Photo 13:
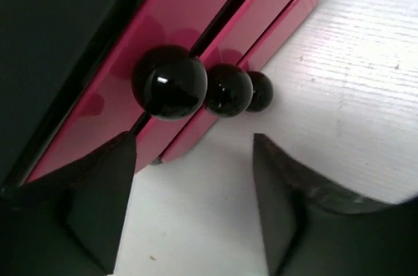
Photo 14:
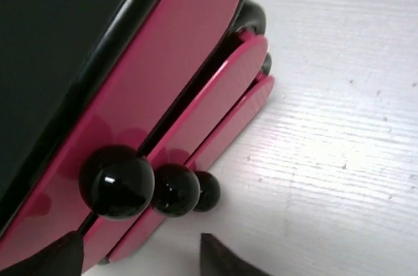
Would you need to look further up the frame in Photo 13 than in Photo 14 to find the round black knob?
yes
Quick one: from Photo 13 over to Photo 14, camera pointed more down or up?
up
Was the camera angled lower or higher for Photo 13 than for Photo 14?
lower
